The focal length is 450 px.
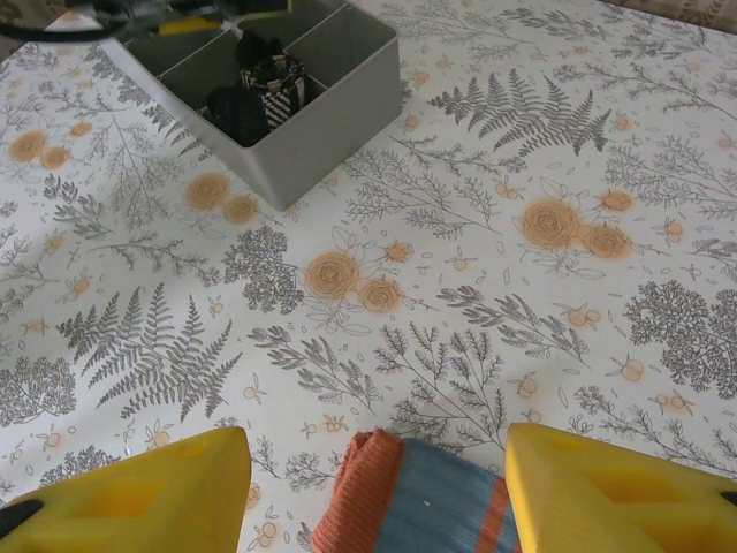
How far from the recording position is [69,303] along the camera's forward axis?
365mm

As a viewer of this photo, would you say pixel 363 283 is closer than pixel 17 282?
Yes

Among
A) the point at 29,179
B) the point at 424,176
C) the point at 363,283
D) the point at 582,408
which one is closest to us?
the point at 582,408

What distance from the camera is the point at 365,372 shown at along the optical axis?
0.31 meters

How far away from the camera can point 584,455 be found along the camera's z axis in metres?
0.07

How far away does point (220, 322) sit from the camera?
34.2 centimetres

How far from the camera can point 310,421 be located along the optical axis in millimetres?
302

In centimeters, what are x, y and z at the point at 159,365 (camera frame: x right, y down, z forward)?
(-15.8, 6.6, 33.2)

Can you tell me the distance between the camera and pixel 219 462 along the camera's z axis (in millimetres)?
77

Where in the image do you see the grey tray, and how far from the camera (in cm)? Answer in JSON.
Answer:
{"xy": [334, 127], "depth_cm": 35.5}

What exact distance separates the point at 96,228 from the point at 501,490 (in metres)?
0.39

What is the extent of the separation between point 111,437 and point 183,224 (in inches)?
6.91

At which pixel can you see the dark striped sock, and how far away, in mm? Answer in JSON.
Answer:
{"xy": [261, 95], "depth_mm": 295}

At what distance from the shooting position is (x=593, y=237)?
0.34m

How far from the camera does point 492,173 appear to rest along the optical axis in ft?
1.22

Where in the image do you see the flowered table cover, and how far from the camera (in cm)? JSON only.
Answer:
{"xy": [484, 207], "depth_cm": 35.9}

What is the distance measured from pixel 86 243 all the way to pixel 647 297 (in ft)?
1.48

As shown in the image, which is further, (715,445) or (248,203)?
(248,203)

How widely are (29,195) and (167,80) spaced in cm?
19.0

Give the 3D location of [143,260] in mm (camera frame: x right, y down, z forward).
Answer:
(-192, -13, 375)
